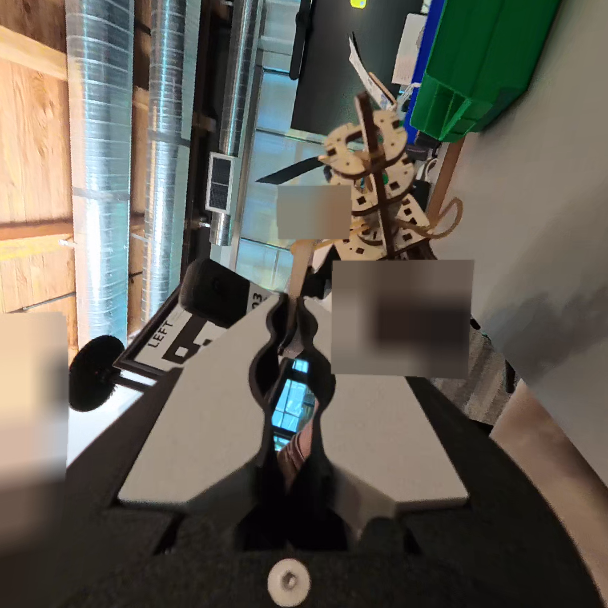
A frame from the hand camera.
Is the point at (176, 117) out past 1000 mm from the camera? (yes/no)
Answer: Yes
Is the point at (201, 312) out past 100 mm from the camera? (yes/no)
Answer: Yes
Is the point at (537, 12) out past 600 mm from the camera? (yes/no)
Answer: No
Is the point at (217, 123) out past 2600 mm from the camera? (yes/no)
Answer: Yes
